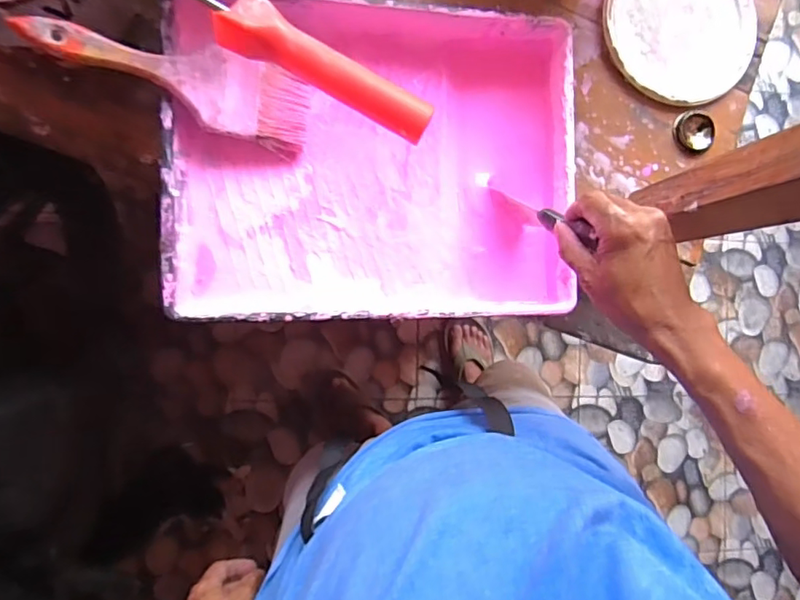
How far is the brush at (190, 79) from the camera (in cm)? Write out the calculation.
Edges: (8, 18), (306, 126)
Real size across the line of sight ≈ 25.6 cm
Size in the image = √((306 − 8)² + (126 − 18)²) = 317 px
Focal length ≈ 550 px
Distance = focal length × real size / size in the image = 550 × 25.6 / 317 = 44.4 cm
